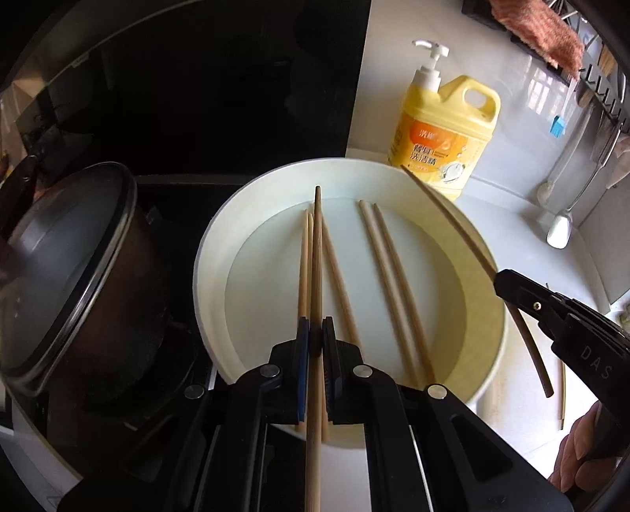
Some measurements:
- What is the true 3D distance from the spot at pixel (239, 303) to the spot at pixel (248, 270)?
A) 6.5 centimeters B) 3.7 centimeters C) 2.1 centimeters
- B) 3.7 centimeters
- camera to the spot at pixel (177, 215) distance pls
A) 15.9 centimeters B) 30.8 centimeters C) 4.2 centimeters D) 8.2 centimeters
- B) 30.8 centimeters
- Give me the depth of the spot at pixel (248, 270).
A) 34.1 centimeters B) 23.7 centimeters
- B) 23.7 centimeters
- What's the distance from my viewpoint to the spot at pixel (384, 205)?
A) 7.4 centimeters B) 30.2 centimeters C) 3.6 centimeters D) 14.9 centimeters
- B) 30.2 centimeters
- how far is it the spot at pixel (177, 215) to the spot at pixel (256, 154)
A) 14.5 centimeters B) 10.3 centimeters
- A) 14.5 centimeters
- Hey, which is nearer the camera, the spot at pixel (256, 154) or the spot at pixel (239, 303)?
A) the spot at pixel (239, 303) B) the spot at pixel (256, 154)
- A) the spot at pixel (239, 303)
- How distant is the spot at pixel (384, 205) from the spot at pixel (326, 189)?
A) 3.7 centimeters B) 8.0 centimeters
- B) 8.0 centimeters
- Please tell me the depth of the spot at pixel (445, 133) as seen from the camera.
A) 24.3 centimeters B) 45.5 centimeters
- A) 24.3 centimeters
